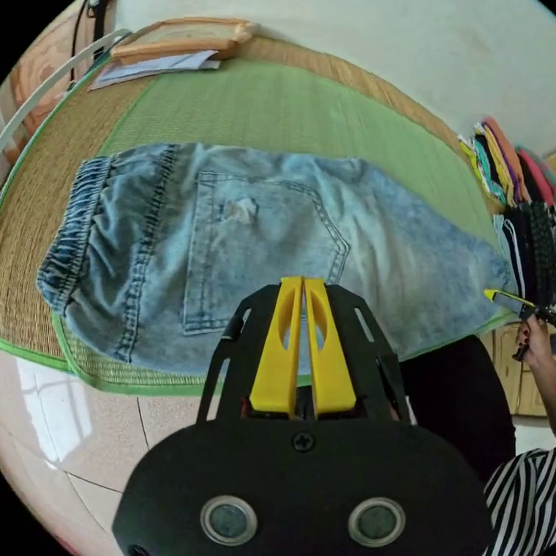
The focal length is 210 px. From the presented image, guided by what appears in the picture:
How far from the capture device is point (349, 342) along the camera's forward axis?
0.079 meters

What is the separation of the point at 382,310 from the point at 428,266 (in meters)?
0.151

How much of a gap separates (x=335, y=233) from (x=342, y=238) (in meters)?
0.014

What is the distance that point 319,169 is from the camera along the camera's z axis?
0.280 meters

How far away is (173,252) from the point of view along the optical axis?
0.656 ft

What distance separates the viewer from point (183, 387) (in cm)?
19.2

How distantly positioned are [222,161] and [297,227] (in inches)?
5.26

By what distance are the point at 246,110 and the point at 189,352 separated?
16.50 inches

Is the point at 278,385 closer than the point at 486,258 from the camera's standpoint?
Yes

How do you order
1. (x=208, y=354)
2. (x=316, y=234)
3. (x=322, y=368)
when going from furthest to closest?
1. (x=316, y=234)
2. (x=208, y=354)
3. (x=322, y=368)

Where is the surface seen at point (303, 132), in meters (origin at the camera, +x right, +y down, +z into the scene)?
(0.041, -0.284, 0.343)

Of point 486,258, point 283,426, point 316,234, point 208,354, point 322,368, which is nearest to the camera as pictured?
point 283,426

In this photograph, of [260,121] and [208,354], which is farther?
[260,121]

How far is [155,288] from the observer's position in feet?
0.613

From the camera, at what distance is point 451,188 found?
459mm

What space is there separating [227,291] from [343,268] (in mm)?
152

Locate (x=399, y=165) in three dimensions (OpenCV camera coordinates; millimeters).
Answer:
(288, -281, 402)

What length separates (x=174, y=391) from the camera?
0.188m

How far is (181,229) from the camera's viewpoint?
0.208 m

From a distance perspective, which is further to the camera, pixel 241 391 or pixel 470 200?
pixel 470 200

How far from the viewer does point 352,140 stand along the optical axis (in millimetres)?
376

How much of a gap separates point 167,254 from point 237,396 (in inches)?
7.08

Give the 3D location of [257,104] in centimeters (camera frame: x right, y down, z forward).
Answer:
(-5.4, -35.0, 33.2)
